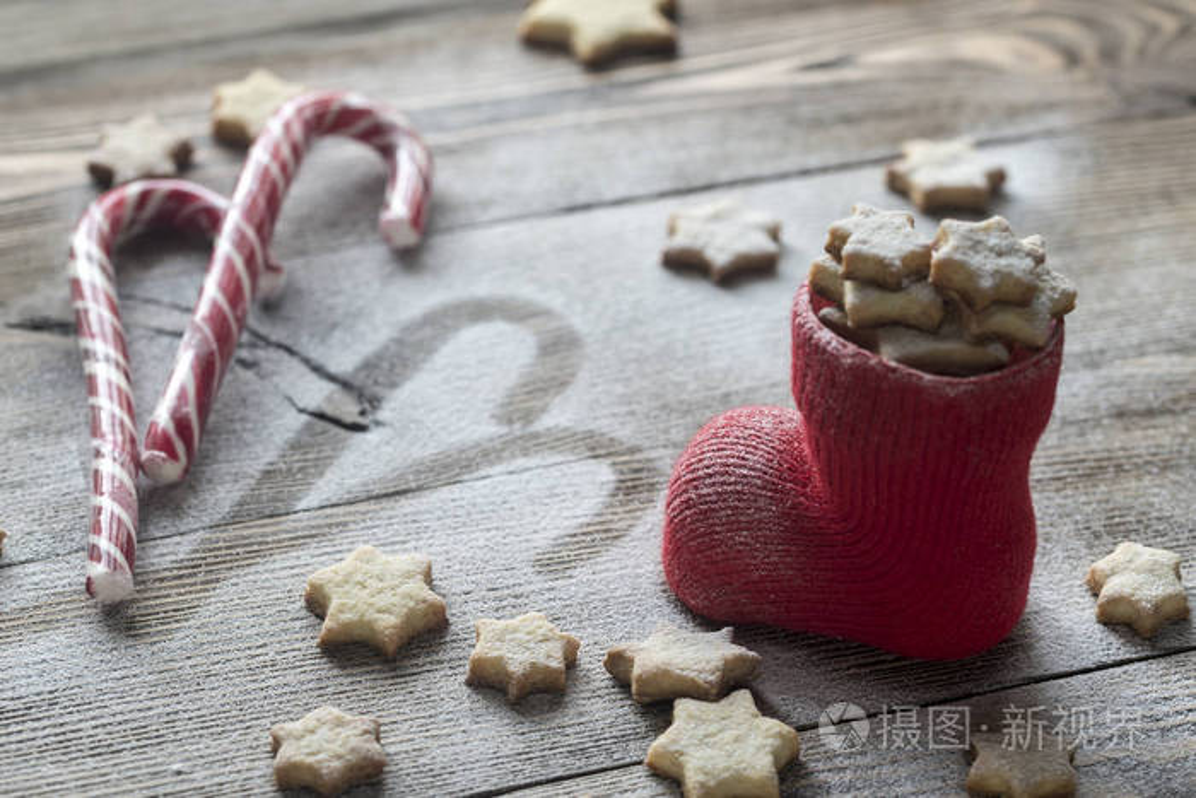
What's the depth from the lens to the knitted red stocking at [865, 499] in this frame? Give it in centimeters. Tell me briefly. Close to 49.7cm.
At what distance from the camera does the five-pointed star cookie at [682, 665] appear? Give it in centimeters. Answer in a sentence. The five-pointed star cookie at [682, 665] sits about 50.9cm away.
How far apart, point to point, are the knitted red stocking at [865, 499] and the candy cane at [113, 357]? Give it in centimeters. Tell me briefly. Roughly 21.9cm in a straight line.
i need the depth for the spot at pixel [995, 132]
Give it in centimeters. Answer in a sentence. The camera is 72.1cm from the spot at pixel [995, 132].
